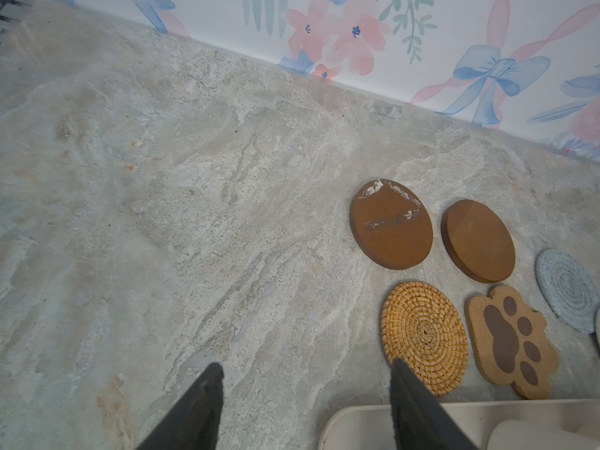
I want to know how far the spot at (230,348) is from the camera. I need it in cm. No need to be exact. about 22 cm
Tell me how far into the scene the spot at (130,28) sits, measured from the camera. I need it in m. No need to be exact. about 0.33 m
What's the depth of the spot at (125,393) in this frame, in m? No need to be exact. about 0.19 m
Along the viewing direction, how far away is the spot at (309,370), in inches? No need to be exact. about 9 in
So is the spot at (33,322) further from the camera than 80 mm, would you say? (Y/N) Y
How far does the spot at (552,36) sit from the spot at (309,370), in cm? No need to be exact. about 53 cm
